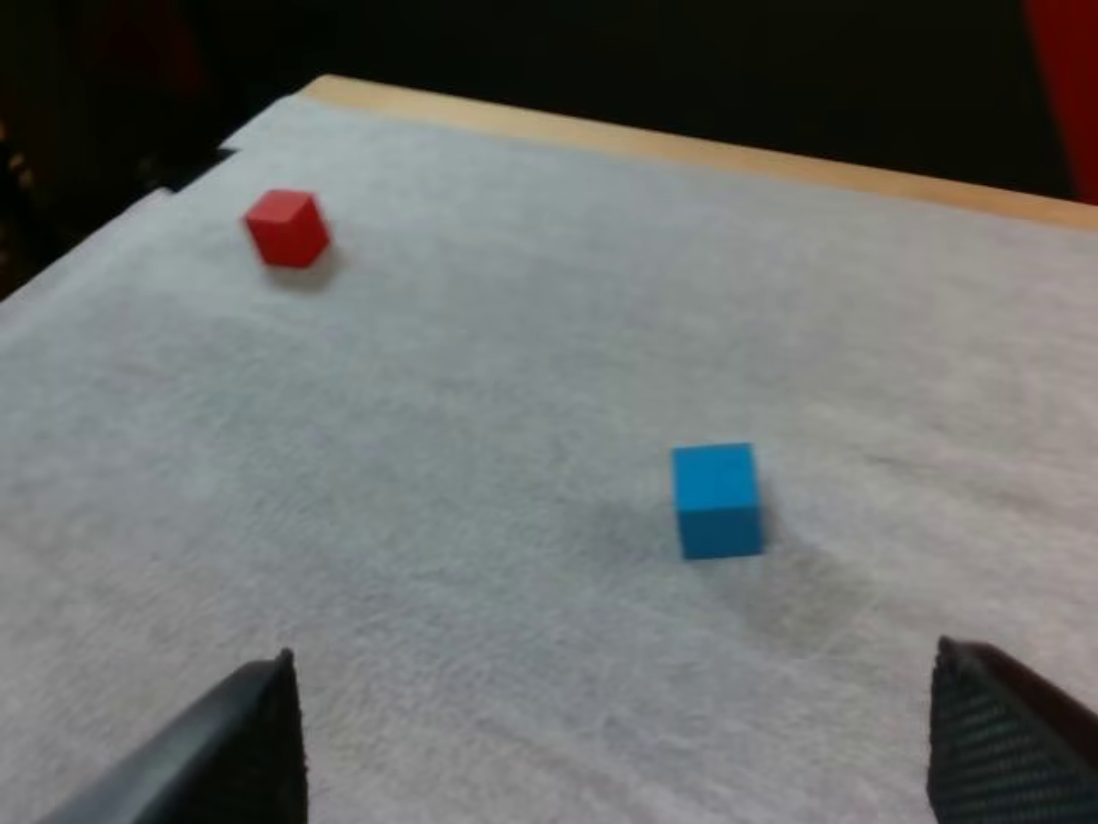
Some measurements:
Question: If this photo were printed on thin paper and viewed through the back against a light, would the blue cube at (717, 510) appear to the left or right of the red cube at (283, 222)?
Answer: Left

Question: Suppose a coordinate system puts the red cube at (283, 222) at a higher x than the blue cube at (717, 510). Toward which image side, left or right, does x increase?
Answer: Left

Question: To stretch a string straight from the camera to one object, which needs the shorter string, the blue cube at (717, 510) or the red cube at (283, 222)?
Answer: The blue cube

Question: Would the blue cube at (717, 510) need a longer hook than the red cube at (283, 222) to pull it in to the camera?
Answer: No

